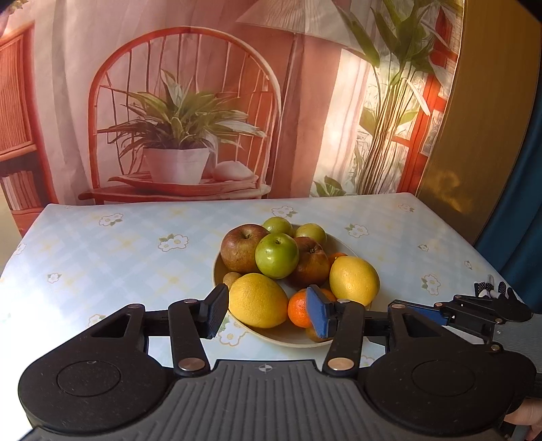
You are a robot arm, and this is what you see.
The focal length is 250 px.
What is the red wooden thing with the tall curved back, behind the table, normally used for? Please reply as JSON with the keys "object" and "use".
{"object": "chair", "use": "sitting on"}
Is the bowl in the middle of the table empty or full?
The bowl is full of fruit.
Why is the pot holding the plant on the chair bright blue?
The pot on the chair isn't bright blue; it is a pale, whitish pink.
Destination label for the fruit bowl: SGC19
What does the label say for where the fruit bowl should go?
The label for the fruit bowl's destination is SGC19.
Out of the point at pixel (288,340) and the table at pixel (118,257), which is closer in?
the point at pixel (288,340)
